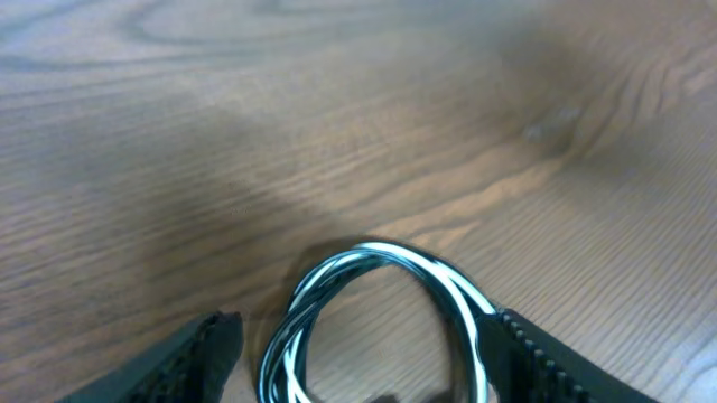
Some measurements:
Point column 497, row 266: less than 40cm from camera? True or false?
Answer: true
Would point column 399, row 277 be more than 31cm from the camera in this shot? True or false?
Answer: false
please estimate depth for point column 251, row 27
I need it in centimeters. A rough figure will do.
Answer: approx. 29cm
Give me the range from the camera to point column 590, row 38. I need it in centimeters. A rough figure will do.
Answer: approx. 43cm
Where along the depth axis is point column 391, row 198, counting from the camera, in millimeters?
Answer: approx. 255mm
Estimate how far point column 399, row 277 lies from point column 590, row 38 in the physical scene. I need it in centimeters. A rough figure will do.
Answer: approx. 40cm
